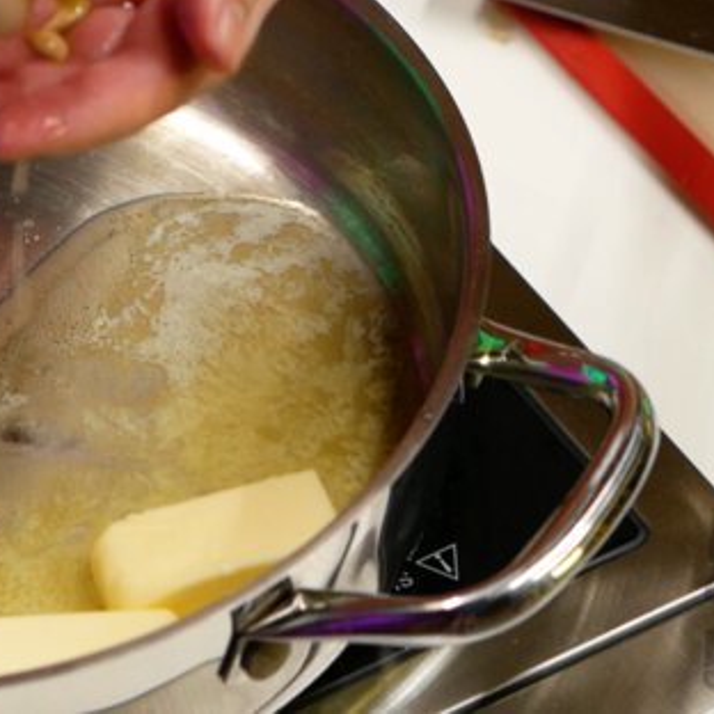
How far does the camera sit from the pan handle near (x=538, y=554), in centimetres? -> around 71.1 centimetres
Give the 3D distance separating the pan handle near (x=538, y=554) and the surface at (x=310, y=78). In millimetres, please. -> around 210 millimetres
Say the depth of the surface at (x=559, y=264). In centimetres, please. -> around 90.5 centimetres
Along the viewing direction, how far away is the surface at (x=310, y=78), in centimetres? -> around 89.2 centimetres
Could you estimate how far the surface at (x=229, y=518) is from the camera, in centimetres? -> around 76.7 centimetres
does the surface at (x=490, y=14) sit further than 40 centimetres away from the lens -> yes
